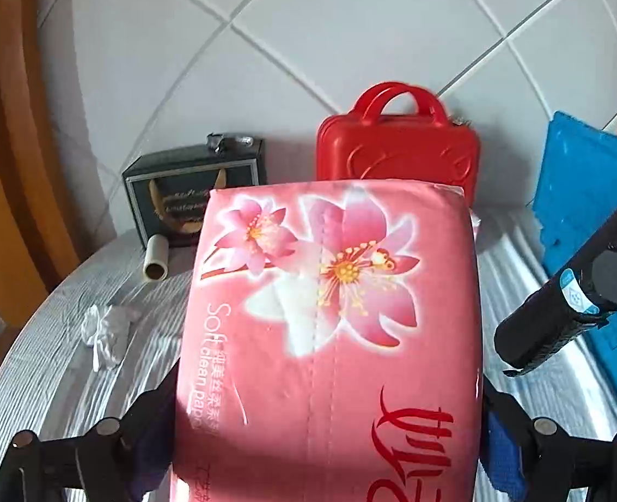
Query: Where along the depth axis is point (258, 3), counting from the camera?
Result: 19 inches.
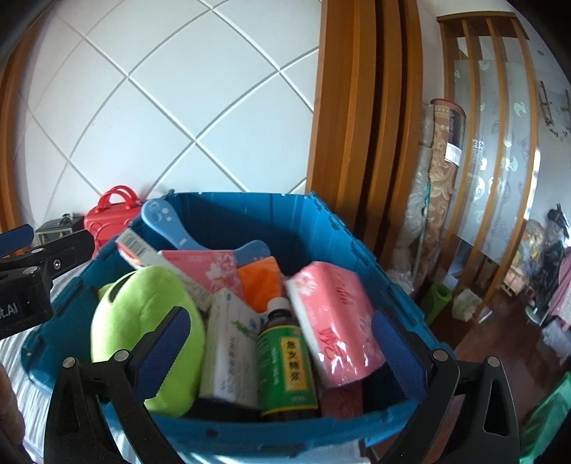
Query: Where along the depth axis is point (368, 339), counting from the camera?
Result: 6 inches.
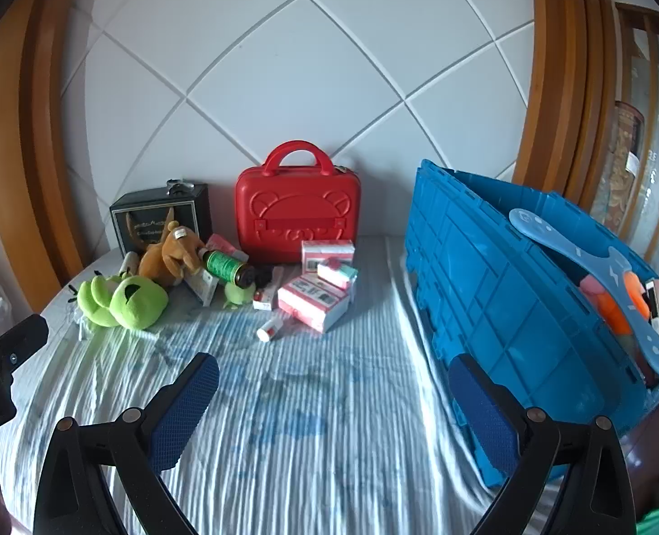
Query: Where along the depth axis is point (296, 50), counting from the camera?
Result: 20 inches.
